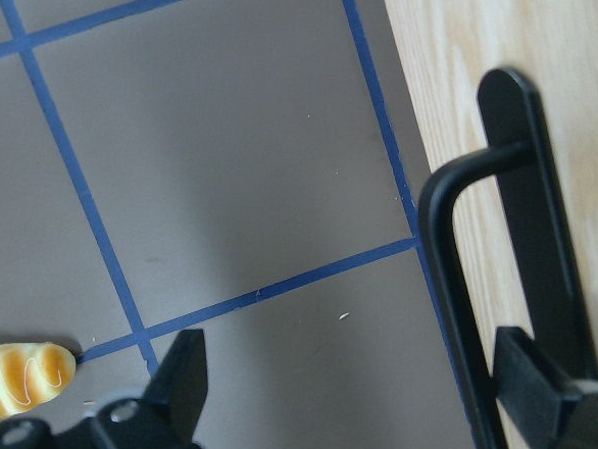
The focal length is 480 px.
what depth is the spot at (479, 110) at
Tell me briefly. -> 0.181 meters or so.
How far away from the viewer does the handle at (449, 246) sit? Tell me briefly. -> Close to 0.139 meters.
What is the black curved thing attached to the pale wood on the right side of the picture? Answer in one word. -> Handle
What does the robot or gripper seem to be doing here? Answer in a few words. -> Grasping a black handle
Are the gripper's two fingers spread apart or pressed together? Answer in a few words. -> Spread apart
